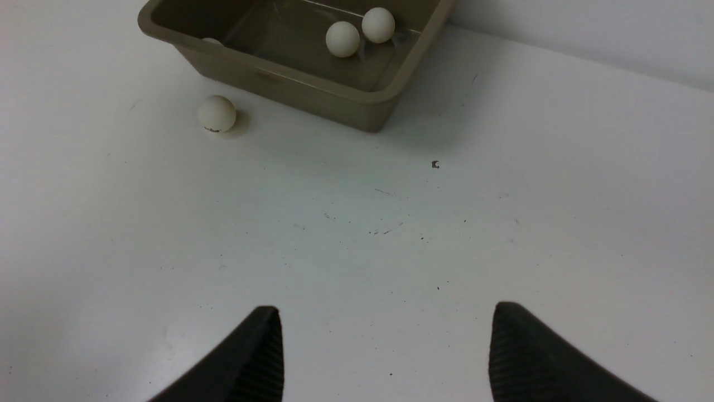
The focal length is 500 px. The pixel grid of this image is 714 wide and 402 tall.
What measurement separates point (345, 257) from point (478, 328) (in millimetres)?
139

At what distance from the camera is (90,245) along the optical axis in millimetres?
504

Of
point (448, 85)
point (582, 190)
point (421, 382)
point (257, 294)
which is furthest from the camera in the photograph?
point (448, 85)

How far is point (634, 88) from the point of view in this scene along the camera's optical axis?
57.2 centimetres

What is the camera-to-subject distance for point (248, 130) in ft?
1.865

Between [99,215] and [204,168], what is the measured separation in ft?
0.375

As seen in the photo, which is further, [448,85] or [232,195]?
[448,85]

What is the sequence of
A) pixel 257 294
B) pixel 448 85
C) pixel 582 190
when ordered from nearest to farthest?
pixel 257 294 → pixel 582 190 → pixel 448 85

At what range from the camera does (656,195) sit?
50.2 cm

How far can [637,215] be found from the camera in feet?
1.613

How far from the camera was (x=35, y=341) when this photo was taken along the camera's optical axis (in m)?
0.457

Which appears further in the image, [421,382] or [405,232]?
[405,232]

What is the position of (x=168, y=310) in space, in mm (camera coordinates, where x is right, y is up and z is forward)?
(-183, -92, 466)

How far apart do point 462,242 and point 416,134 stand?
0.138 m

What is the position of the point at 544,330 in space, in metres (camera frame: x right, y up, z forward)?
(0.034, -0.023, 0.098)

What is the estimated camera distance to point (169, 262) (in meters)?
0.491

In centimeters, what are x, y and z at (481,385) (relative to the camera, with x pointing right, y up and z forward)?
(9.4, -14.5, 42.1)

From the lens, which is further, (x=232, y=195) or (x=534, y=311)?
(x=232, y=195)

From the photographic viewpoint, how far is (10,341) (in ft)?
1.501

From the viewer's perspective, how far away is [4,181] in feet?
1.801

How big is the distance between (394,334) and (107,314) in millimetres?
264

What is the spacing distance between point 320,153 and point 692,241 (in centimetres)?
37.4

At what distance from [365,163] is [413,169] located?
2.03 inches
